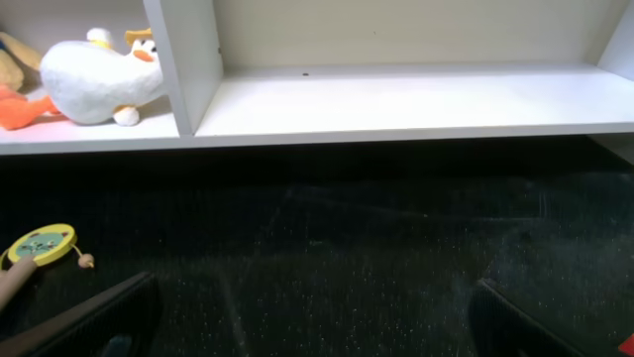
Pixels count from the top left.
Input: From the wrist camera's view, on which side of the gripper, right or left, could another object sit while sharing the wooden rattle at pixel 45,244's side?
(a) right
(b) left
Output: (b) left
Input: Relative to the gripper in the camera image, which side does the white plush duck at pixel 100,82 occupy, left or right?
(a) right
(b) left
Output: (b) left
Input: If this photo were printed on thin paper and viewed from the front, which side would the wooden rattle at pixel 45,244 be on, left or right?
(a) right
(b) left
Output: (b) left
